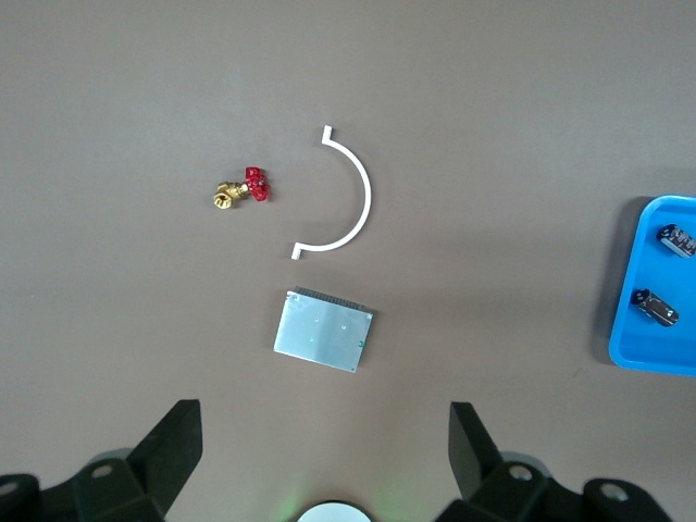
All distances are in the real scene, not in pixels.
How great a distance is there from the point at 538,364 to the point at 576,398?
0.089 metres

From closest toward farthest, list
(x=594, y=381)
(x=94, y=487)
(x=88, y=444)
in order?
(x=94, y=487)
(x=594, y=381)
(x=88, y=444)

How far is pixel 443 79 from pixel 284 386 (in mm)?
530

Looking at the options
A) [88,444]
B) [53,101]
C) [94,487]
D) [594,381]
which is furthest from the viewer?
[88,444]

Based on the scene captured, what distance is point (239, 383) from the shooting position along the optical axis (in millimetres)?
693

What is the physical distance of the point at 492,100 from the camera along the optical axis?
59.8cm

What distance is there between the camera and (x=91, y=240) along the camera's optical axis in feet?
2.146

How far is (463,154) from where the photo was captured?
61.4cm

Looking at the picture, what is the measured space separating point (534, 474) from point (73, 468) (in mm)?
878

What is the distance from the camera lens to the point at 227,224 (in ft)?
2.111

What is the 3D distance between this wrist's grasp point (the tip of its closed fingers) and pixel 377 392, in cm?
54.8

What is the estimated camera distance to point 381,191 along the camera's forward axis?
0.627m

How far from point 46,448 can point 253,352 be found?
0.414 metres

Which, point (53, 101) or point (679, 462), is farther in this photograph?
point (679, 462)

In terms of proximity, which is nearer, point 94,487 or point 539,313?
point 94,487

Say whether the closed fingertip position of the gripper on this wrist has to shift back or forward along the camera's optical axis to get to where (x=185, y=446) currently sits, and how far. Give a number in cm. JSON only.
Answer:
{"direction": "back", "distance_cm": 2.7}

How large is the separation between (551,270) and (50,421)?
86.6cm

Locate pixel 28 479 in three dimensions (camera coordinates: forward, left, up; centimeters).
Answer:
(10.2, 7.8, -5.2)

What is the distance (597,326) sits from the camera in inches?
25.94

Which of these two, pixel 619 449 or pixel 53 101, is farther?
pixel 619 449

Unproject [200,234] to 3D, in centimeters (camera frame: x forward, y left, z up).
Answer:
(64.8, 23.2, 4.8)

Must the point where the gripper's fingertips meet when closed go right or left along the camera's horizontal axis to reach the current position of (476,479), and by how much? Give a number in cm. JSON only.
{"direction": "right", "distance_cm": 4.6}

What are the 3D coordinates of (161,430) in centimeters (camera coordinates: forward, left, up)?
(12.6, 5.7, -4.9)

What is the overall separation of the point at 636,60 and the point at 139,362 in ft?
2.879

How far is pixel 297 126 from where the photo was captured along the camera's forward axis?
2.010 ft

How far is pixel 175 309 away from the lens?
2.204 feet

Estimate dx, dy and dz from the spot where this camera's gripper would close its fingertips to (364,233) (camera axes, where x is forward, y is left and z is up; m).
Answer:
(0.475, -0.031, 0.111)
